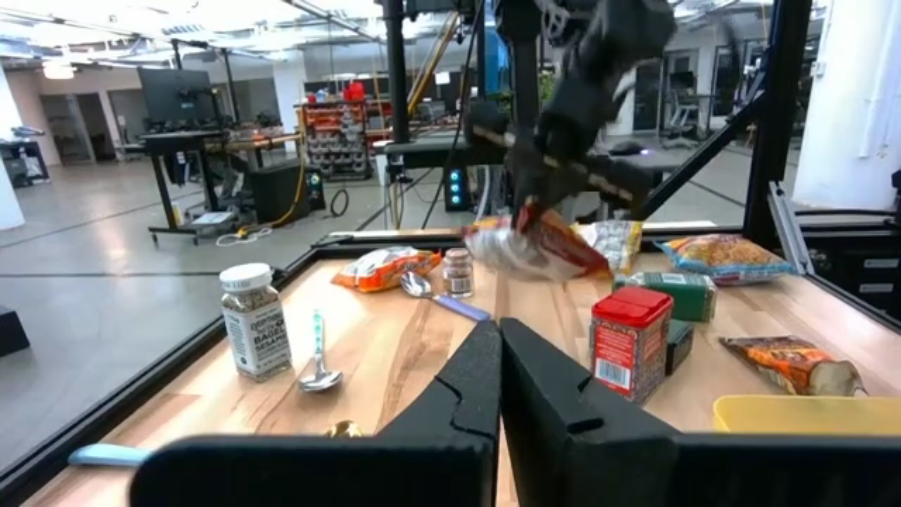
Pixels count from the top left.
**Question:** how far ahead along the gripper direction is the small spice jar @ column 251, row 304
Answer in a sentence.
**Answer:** I'd say 29.0 centimetres.

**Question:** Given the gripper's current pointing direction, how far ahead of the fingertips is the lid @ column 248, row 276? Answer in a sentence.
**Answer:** The lid @ column 248, row 276 is 29.6 centimetres ahead.

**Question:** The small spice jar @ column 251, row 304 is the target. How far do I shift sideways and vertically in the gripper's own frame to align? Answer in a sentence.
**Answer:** You'd move 20.3 centimetres left and 13.2 centimetres down.

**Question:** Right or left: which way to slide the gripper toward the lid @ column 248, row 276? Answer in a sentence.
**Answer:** That's left.

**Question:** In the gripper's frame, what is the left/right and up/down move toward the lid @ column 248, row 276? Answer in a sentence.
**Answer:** It's 20.4 centimetres left and 10.6 centimetres down in the gripper's frame.

